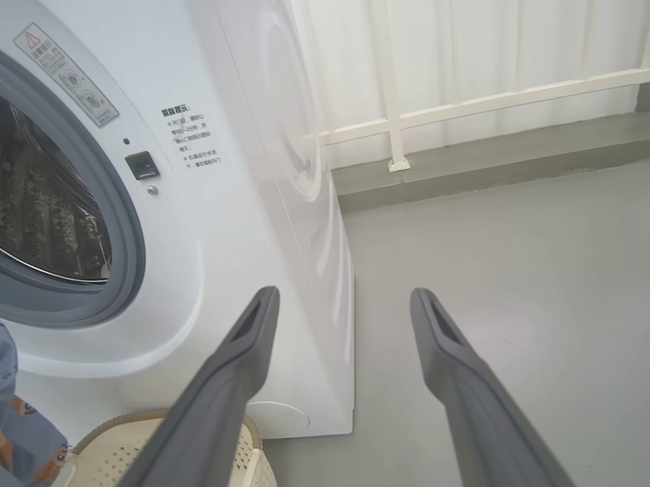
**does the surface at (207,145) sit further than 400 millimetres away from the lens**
Nope

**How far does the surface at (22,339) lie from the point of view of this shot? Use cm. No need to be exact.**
Maybe 44 centimetres.

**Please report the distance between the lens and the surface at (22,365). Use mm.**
448 millimetres.

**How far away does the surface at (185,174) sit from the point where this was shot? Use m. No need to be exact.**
Approximately 0.28 metres.

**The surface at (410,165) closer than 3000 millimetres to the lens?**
Yep

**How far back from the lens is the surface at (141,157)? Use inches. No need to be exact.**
It's roughly 12 inches from the lens.

